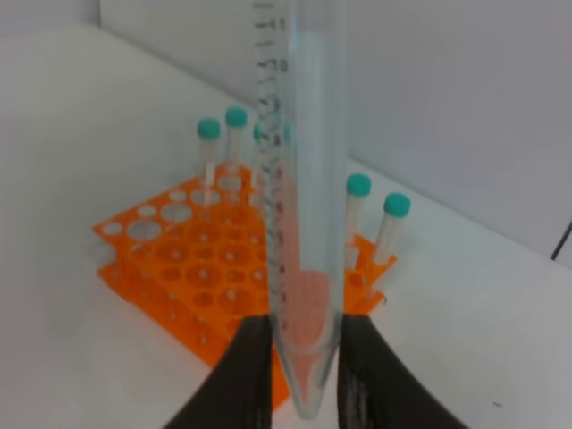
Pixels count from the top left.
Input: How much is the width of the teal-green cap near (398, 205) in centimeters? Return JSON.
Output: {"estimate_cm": 2.0}
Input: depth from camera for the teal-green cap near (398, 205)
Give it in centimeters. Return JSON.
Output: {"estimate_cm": 43.3}
